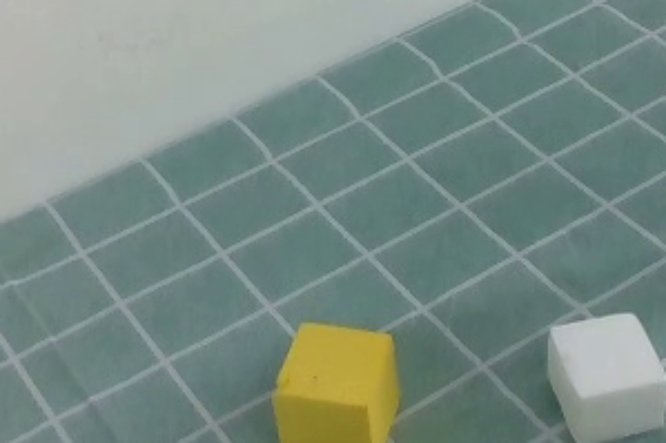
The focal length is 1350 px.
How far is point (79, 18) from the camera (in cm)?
59.9
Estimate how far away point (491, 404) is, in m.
0.51
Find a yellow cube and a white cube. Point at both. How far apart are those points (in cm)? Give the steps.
Yellow cube: pixel (337, 388), depth ≈ 47.9 cm
White cube: pixel (604, 366), depth ≈ 48.0 cm
Offset in the image plane ≈ 9.5 cm
Depth offset = 48.0 - 47.9 = 0.1 cm
Straight-line distance = √(offset in the image plane² + depth offset²) = √(9.5² + 0.1²) = 9.5 cm
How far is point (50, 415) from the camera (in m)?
0.53
